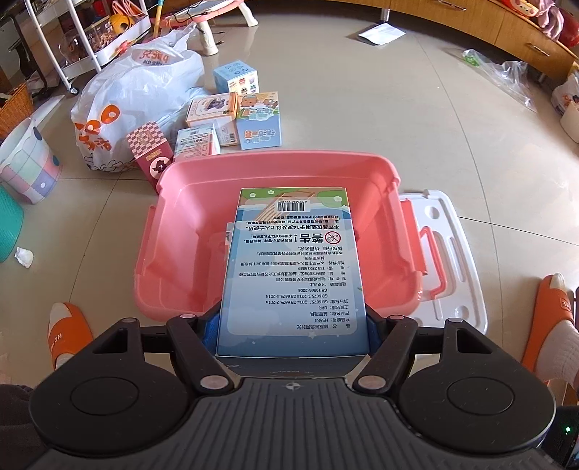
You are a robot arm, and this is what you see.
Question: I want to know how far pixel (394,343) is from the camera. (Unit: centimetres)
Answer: approximately 7.9 centimetres

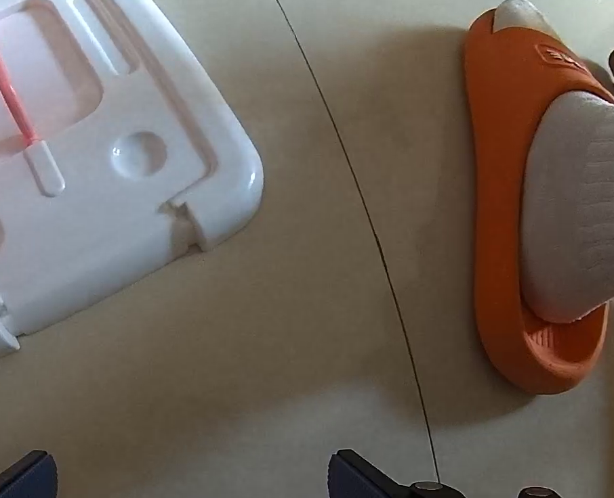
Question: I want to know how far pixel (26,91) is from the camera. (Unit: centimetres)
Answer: approximately 23.7 centimetres

